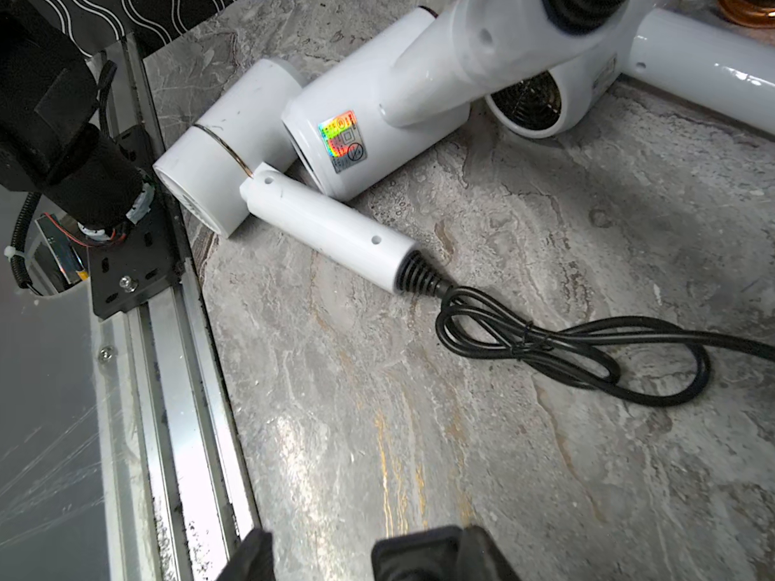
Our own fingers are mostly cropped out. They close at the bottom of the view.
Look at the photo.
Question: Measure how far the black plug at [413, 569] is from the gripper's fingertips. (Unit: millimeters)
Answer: 10

